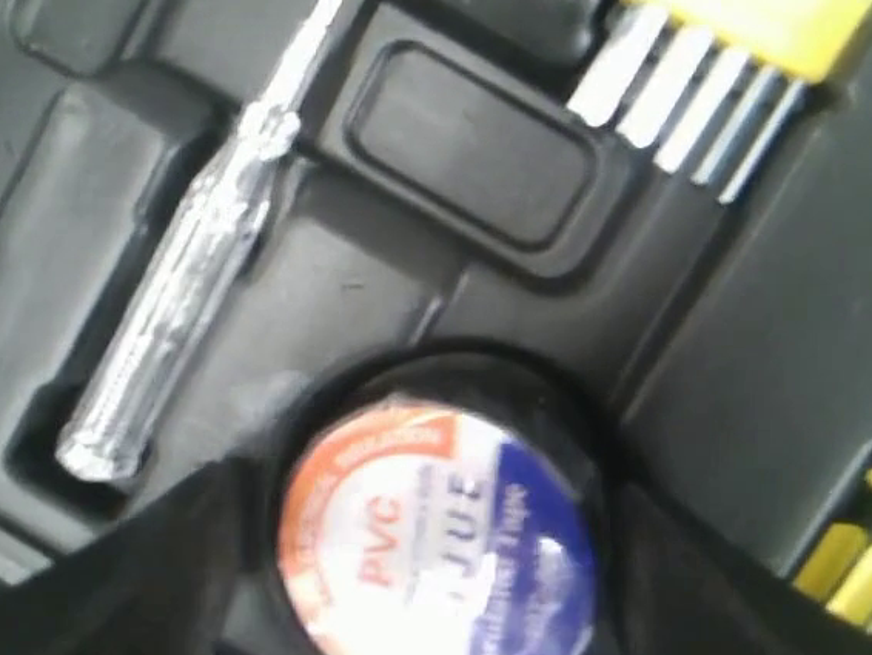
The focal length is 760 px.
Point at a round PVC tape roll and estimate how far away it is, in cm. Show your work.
Position in the image: (438, 558)
Endpoints: (280, 537), (595, 582)
Apparent size = √((595 - 280)² + (582 - 537)²) = 318 px
Actual size ≈ 4.5 cm
Distance from the camera = focal length × actual size / apparent size = 760 × 4.5 / 318 = 10.8 cm
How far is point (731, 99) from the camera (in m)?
0.124
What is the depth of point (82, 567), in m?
0.082
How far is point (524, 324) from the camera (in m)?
0.132
